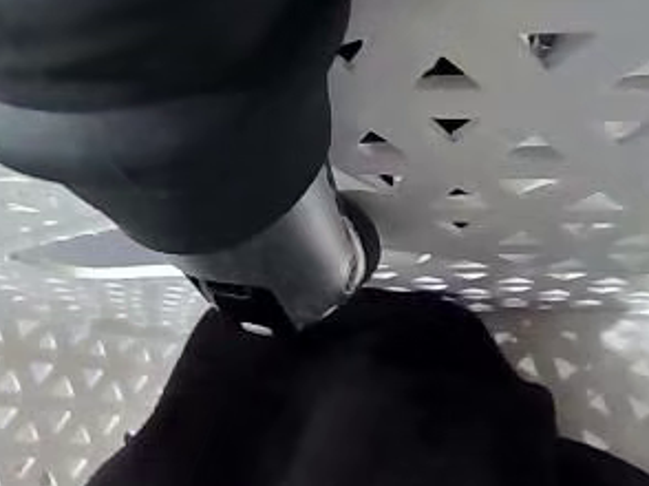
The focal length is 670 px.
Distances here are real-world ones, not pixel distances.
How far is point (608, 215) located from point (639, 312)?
9.2 centimetres

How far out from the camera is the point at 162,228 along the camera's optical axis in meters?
0.074

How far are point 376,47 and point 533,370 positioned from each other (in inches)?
6.32

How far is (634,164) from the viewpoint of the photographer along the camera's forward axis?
0.099 m

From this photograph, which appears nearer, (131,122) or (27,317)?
(131,122)

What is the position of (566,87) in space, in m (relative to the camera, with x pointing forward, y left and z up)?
(0.080, -0.030, 0.020)

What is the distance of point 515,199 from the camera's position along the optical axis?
11.7cm

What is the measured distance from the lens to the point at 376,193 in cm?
12.1

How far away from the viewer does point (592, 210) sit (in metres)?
0.119

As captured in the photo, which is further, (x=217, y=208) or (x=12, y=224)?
(x=12, y=224)

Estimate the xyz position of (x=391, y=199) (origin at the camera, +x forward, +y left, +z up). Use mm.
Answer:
(122, -13, 8)

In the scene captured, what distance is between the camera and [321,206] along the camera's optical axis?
91 millimetres

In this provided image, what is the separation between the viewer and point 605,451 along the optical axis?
18.6 centimetres

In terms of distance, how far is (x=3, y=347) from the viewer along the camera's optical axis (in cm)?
23.1

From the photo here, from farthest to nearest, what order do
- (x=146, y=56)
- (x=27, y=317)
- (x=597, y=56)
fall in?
(x=27, y=317) → (x=597, y=56) → (x=146, y=56)

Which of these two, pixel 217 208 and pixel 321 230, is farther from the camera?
pixel 321 230

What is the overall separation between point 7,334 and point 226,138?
19.8 centimetres

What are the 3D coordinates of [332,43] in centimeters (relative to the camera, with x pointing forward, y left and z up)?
(6.4, -0.1, 2.0)

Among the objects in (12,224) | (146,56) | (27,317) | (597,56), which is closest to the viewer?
(146,56)

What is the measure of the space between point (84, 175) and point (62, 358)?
0.197 metres

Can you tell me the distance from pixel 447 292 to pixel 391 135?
96 millimetres

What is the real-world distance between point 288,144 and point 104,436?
0.211 m

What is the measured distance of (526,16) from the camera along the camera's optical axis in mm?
69
